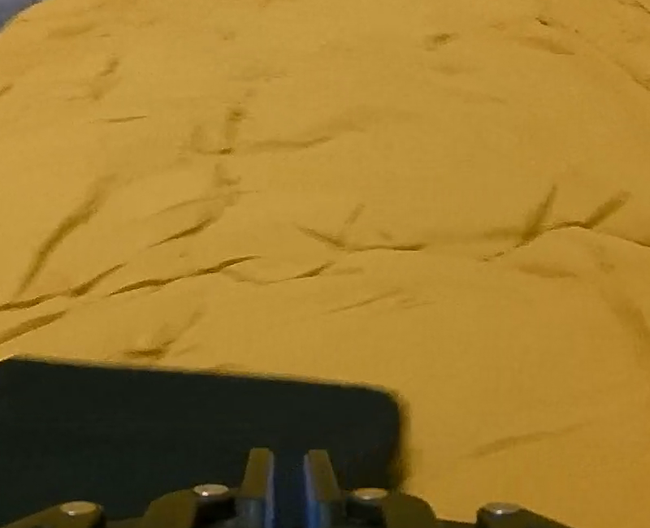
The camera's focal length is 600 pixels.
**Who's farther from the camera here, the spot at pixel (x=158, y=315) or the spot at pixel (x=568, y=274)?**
The spot at pixel (x=158, y=315)

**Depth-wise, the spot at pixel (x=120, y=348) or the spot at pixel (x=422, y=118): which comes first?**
The spot at pixel (x=120, y=348)

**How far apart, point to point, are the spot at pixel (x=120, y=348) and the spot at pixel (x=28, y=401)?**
~92 mm

